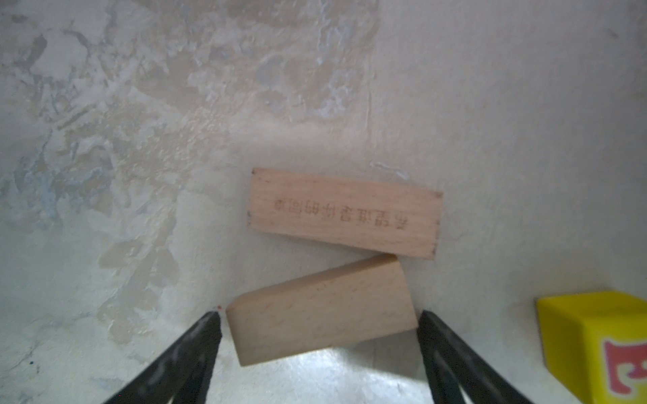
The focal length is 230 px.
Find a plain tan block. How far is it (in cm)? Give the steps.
Location: (347, 305)
Endpoints: (233, 337), (407, 288)
Size in pixels = √((407 - 233)² + (337 - 288)²) = 181 px
True size ≈ 7.6 cm
Distance = focal length × true size / size in pixels = 230 × 7.6 / 181 = 9.7 cm
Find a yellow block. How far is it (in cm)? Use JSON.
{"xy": [585, 344], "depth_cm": 7.3}
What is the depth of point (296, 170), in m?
0.107
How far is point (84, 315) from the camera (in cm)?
12.6
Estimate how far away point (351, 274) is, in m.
0.089
